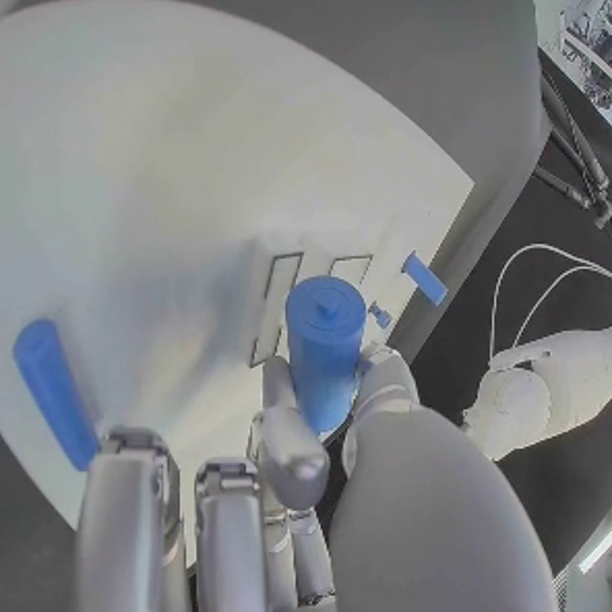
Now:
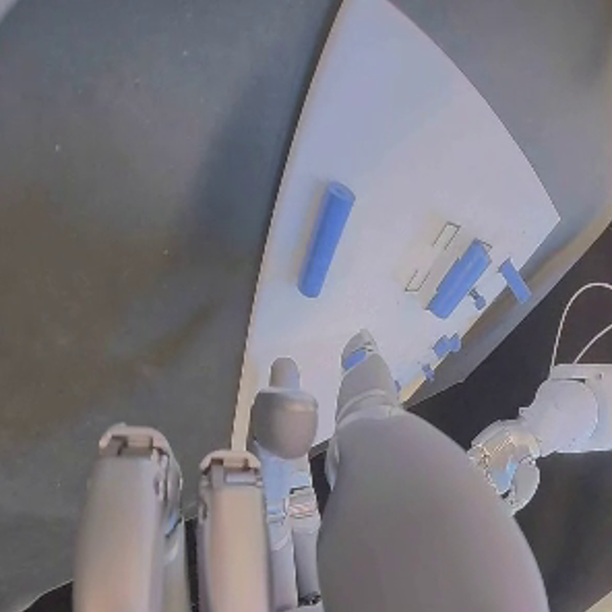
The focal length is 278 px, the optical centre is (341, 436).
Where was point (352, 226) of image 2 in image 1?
[112, 347]
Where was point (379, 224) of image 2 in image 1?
[158, 316]
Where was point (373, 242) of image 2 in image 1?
[165, 341]
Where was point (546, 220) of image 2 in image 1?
[458, 190]
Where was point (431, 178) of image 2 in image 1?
[219, 207]
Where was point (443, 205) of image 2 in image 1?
[268, 231]
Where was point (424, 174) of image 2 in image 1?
[202, 207]
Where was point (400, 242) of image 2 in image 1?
[214, 315]
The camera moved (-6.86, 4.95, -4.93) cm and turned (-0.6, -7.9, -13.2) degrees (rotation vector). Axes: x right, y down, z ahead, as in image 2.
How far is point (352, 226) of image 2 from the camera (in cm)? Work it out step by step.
Same point in image 1: (112, 347)
Lens distortion: too large to triangulate
Depth ≈ 13.7 cm
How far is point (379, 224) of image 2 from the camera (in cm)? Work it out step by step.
Same point in image 1: (158, 316)
Lens distortion: too large to triangulate
Depth ≈ 14.5 cm
